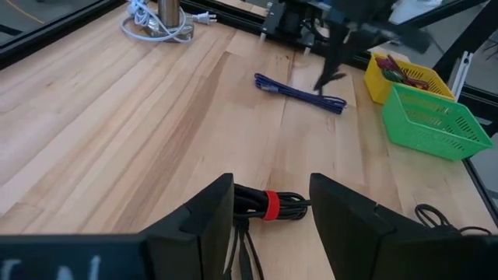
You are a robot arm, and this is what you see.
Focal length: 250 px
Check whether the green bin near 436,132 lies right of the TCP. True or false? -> True
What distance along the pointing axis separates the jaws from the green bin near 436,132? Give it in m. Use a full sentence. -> In the gripper's forward direction, the gap from the tips to the green bin near 436,132 measures 0.279 m.
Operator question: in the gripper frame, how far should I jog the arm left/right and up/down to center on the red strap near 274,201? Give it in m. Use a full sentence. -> The sideways and vertical offset from the gripper's axis to the red strap near 274,201 is 0.013 m to the right and 0.090 m down.
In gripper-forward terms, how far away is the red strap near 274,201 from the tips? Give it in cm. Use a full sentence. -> To be level with the red strap near 274,201, the gripper must still advance 12.5 cm.
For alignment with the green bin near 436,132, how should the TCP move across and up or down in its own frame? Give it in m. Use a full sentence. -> In the gripper's own frame, pointing the fingers straight at the green bin near 436,132 calls for a shift of 0.281 m to the right and 0.064 m down.
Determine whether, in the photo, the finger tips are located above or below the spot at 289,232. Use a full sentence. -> The finger tips appear above the spot at 289,232 in the photo.
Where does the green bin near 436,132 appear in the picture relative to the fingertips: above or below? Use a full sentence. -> The green bin near 436,132 appears above the fingertips in the picture.
